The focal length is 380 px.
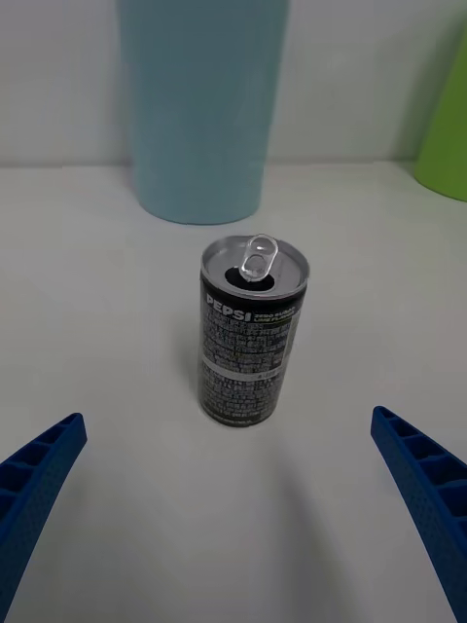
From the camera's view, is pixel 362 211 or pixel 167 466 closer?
pixel 167 466

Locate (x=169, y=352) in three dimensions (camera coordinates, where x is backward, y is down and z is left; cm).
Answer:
(-25.8, 2.6, 4.2)

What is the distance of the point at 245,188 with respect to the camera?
1.323ft

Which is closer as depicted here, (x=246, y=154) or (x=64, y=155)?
(x=246, y=154)

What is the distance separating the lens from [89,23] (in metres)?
0.42

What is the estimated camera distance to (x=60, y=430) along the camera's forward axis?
13.6 centimetres

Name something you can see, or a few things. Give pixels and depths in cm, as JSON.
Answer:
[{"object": "can", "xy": [251, 330], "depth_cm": 17.4}]

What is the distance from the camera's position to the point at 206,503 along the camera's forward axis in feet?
0.60

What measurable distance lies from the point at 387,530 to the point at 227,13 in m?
0.36

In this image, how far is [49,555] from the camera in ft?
0.53

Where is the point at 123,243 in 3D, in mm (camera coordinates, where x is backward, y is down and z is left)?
(-371, -68, 106)

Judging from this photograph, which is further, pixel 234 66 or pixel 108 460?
pixel 234 66

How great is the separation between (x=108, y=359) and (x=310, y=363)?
0.13 metres

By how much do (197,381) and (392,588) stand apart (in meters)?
0.14

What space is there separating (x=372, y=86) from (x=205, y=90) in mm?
324

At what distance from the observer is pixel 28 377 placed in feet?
0.77

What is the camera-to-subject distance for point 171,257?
356 mm

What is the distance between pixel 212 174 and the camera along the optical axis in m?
0.38
